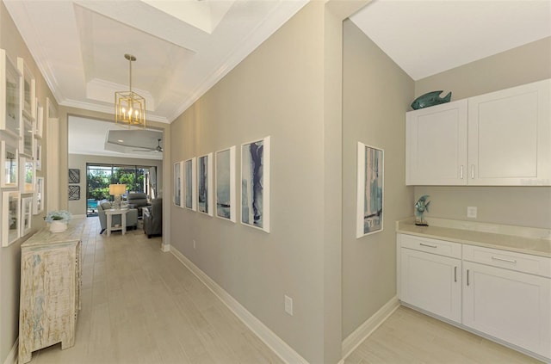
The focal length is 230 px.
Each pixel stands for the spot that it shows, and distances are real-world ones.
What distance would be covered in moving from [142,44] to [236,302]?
303cm

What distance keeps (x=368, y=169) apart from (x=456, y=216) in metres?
1.46

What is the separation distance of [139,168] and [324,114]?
12.2 m

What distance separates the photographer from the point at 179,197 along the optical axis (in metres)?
4.10

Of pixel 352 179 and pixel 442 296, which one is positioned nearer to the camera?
pixel 352 179

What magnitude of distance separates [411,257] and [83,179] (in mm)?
12172

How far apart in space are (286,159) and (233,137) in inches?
35.9

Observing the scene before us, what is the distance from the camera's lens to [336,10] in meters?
1.56

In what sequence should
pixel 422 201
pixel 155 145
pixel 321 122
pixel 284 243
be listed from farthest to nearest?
pixel 155 145 → pixel 422 201 → pixel 284 243 → pixel 321 122

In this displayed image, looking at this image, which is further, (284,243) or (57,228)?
(57,228)

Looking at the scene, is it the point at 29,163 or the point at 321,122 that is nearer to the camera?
the point at 321,122

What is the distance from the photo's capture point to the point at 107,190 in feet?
35.4

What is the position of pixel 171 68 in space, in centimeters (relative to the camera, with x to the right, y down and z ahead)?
(-138, -151, 308)

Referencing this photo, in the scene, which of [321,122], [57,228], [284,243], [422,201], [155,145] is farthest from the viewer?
[155,145]

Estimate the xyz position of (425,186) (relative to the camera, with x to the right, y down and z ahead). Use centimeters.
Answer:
(187, 5, 287)

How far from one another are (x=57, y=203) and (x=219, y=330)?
127 inches

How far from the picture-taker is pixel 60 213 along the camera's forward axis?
2.32 meters

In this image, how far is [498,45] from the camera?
7.36 ft

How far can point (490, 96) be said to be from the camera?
221 cm

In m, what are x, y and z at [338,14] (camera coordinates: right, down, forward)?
(0.44, -1.16, 1.59)

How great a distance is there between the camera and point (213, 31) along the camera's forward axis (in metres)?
2.04

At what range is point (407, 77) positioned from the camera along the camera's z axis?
2.78 metres

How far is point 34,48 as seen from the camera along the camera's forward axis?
218 centimetres
